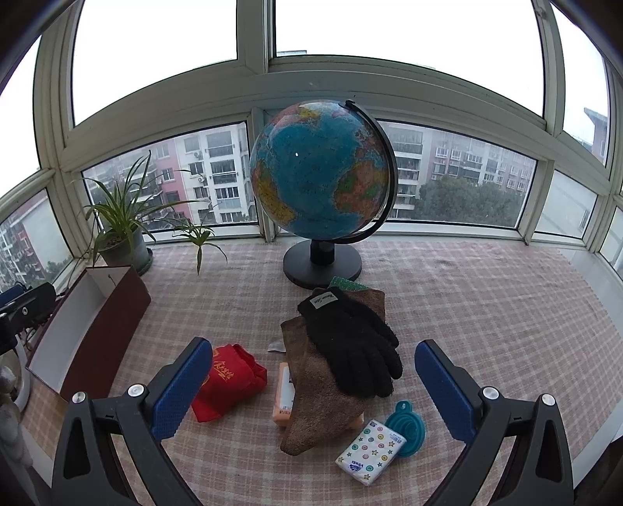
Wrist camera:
What is the true 3D distance from pixel (340, 404) to pixel (242, 436)? Report lengths in centimetres. Answer in JSON.
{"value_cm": 14.6}
Of pixel (304, 333) and pixel (325, 150), which lies nearer to the camera? Answer in JSON.
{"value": "pixel (325, 150)"}
Given 28cm, is pixel (137, 264) nearer the camera than that? Answer in JSON.
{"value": false}
How long would a straight line from pixel (325, 150) to pixel (137, 264) be? Report lengths in centimetres. Answer in JSON.
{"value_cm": 54.3}
Range to pixel (311, 284)? Report lengths in centimetres. Answer in JSON.
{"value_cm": 47.8}
